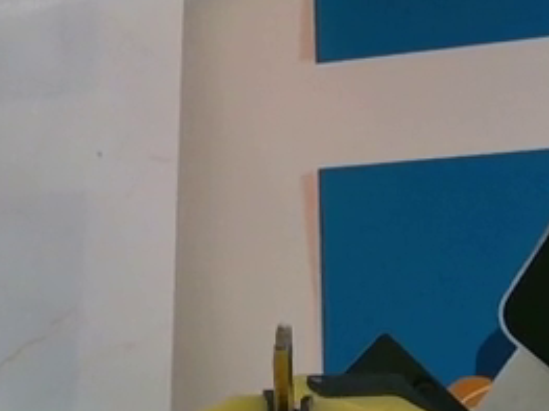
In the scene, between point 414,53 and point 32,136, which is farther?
point 414,53

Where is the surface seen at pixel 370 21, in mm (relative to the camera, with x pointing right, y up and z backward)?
(99, 189, -830)

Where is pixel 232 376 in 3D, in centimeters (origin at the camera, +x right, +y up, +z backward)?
(-3.9, -15.8, -77.9)

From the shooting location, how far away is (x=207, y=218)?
2.670 feet

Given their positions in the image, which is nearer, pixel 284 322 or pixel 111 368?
pixel 111 368

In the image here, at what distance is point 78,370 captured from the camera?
0.583 meters

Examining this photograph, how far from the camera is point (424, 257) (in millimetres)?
757

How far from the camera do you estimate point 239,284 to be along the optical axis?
79.4cm

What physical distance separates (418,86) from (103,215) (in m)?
0.342

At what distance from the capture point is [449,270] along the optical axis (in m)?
0.749

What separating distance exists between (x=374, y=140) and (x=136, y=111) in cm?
23.5

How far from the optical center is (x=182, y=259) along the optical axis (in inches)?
31.29

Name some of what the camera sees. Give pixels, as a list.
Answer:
- thin pale shackle [280, 357]

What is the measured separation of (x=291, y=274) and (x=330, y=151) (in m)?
0.126

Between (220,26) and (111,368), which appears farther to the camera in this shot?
(220,26)

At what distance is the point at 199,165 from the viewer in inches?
32.56

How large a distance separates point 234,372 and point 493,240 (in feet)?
0.875

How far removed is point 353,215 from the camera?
2.573ft
